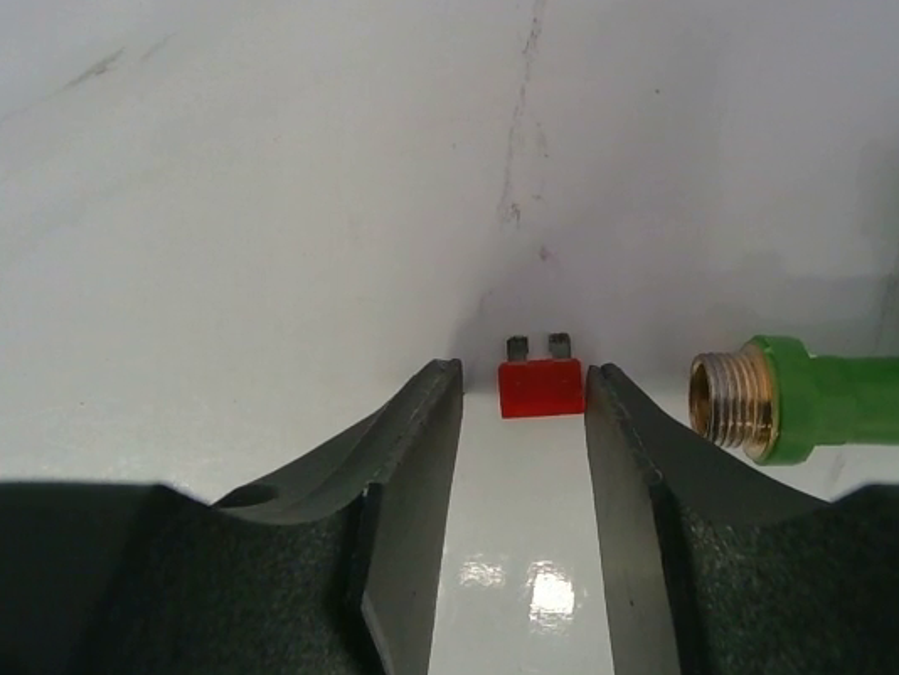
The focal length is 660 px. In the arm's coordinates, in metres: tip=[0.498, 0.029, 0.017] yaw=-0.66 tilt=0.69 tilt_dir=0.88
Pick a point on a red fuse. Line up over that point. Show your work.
Red fuse: at (542, 387)
Where the gripper would land: (510, 375)
Error right in the picture ~ 0.007 m
Error up in the picture ~ -0.002 m
Picture right, in the arm's axes = (cos(yaw), sin(yaw)) = (cos(-0.66), sin(-0.66)) = (0.790, -0.613)
Picture up, in the arm's axes = (-sin(yaw), cos(yaw)) = (0.613, 0.790)
Move = error right * picture right + error up * picture up = 0.007 * (0.790, -0.613) + (-0.002) * (0.613, 0.790) = (0.004, -0.006) m
Target = tip + move = (0.498, 0.029) + (0.004, -0.006) = (0.502, 0.023) m
Length of the move = sqrt(0.004**2 + (-0.006)**2) = 0.007 m
Lined up before the move (within 0.02 m)? 0.007 < 0.02, so yes
